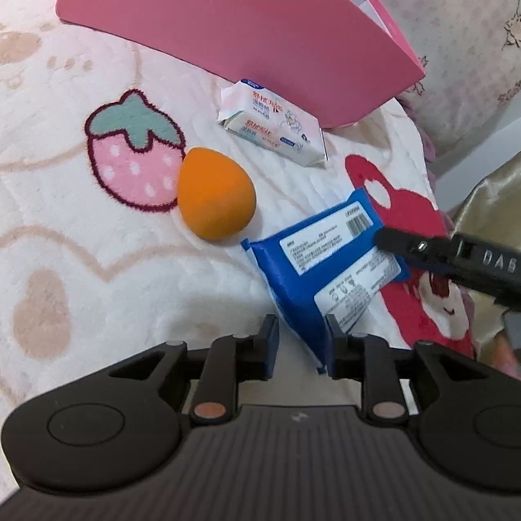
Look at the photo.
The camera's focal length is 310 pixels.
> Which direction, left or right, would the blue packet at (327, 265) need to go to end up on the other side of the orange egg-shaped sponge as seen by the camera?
left
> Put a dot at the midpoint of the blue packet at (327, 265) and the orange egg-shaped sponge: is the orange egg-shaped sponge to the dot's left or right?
left
